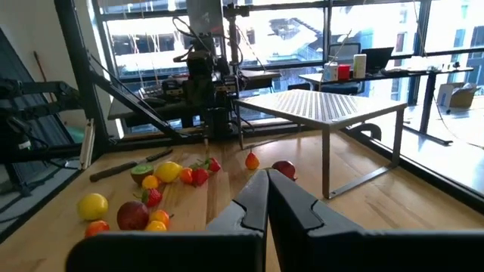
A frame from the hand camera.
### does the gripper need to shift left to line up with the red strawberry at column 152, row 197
Yes.

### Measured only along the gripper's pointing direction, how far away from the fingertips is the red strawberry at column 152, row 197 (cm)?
27.1 cm or so.

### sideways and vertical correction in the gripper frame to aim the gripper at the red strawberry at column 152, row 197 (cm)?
You'd move 17.9 cm left and 20.0 cm down.

